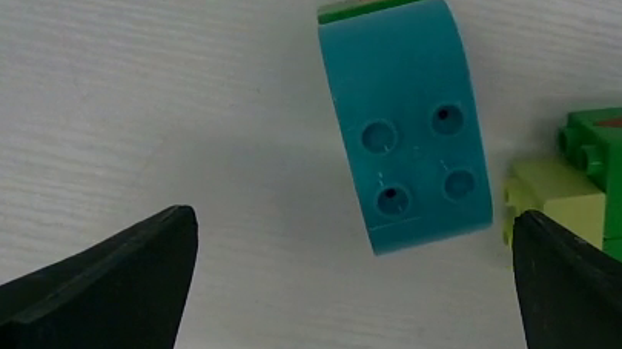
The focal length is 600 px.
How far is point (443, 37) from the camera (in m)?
0.135
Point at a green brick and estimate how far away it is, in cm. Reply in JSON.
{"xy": [621, 151], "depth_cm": 17.3}
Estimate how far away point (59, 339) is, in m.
0.086
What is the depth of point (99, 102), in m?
0.183
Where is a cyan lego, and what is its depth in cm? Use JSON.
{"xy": [397, 62], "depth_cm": 13.4}
